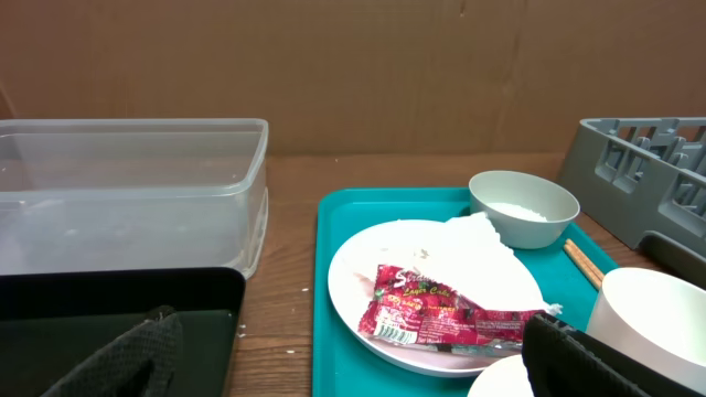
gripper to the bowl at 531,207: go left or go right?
Relative to my fingers, the bowl at 531,207 is on my right.
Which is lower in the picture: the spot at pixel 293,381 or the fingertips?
In the picture, the spot at pixel 293,381 appears lower than the fingertips.
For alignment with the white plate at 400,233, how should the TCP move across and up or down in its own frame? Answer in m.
The in-plane displacement from the gripper axis to the white plate at 400,233 amounts to 0.050m to the right and 0.129m down.
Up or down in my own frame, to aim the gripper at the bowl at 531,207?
In the tool frame, the vertical direction toward the bowl at 531,207 is down.
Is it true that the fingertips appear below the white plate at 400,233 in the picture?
Yes.
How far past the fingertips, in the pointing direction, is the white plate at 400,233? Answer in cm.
Measured along the approach axis, the fingertips are short of the white plate at 400,233 by 25.9cm.
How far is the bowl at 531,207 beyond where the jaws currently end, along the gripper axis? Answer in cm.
The remaining forward travel before the fingers are even with the bowl at 531,207 is 32.1cm.
